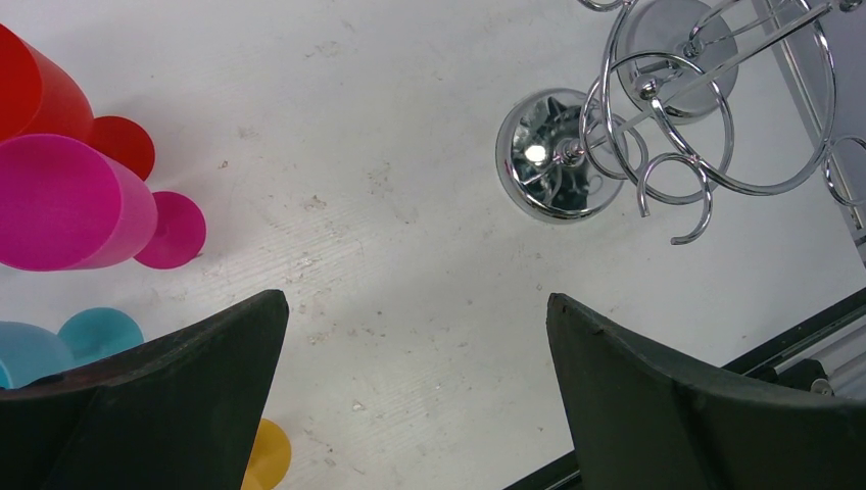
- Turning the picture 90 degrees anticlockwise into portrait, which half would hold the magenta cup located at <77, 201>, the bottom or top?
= bottom
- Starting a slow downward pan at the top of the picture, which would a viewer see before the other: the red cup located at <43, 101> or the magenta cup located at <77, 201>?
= the red cup
